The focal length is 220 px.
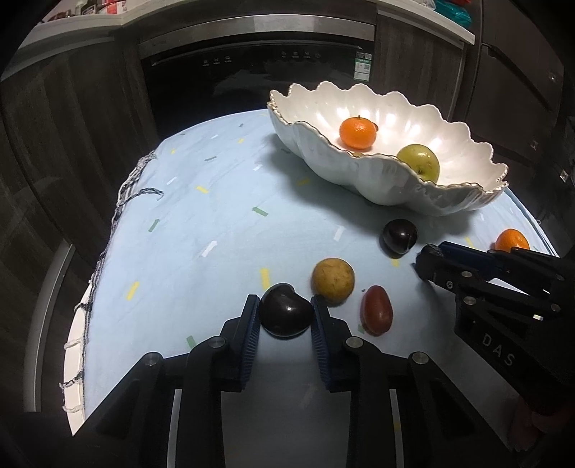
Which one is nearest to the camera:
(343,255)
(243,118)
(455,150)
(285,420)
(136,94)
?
(285,420)

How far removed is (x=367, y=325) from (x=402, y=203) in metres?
0.096

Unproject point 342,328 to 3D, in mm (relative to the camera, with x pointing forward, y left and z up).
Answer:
(88, -25, -36)

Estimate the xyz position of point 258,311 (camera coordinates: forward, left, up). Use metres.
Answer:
(0.111, 0.013, -0.034)

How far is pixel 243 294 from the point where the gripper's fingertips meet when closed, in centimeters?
2.5

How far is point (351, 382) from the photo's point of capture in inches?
2.44

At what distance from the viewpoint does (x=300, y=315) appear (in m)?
0.106

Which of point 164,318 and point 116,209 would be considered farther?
point 116,209

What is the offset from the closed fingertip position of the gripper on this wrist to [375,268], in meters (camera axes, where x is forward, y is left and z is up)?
(0.013, -0.063, 0.019)

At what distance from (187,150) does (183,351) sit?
0.815 ft

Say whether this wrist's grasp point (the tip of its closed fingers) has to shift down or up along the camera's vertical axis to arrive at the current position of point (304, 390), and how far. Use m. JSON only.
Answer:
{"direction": "down", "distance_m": 0.040}

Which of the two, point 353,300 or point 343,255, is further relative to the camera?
point 343,255

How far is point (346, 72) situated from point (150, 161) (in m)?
0.500

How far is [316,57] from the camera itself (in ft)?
1.255

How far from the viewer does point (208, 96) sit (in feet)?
1.443

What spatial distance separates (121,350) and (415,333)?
0.185 meters

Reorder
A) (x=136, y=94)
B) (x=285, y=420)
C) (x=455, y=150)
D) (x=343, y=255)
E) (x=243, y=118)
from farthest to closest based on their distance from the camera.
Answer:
1. (x=136, y=94)
2. (x=243, y=118)
3. (x=455, y=150)
4. (x=343, y=255)
5. (x=285, y=420)

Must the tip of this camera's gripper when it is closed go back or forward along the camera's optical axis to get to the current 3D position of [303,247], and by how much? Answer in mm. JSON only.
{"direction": "forward", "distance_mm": 24}

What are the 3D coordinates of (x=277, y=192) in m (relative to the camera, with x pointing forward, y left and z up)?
(0.193, 0.006, 0.048)

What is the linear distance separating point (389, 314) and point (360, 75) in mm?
581

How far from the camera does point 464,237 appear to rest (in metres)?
0.160

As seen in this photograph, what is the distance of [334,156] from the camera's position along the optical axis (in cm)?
13.8

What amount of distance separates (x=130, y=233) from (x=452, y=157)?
0.386m

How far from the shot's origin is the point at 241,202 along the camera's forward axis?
18.4cm

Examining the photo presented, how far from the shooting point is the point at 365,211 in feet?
0.584

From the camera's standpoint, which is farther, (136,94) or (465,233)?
(136,94)

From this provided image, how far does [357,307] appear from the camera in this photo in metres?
0.126
